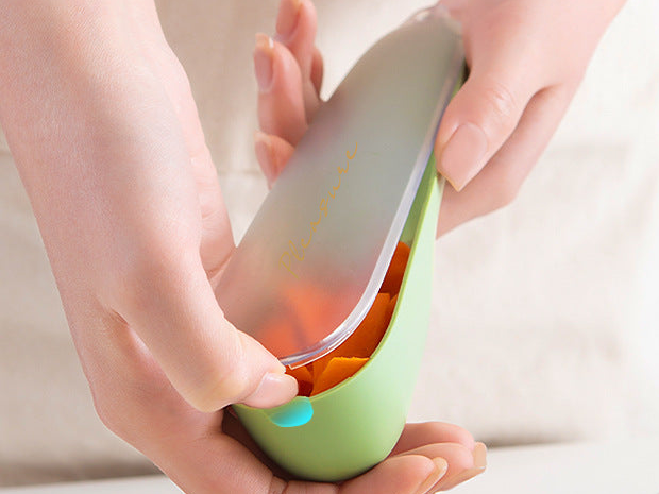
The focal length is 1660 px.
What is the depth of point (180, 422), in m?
0.49
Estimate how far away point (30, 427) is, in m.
0.72
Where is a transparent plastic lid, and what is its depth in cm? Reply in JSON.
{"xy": [343, 197], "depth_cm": 51.7}
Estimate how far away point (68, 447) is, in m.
0.72
